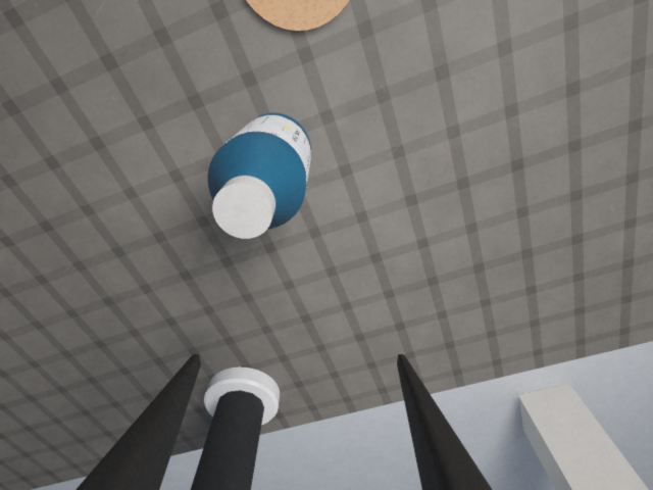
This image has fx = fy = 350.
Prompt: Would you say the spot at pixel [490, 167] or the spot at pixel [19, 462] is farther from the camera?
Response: spot at pixel [19, 462]

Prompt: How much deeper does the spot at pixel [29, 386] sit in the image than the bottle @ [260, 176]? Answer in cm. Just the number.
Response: 24.8

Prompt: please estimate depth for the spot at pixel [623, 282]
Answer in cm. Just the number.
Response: 36.1

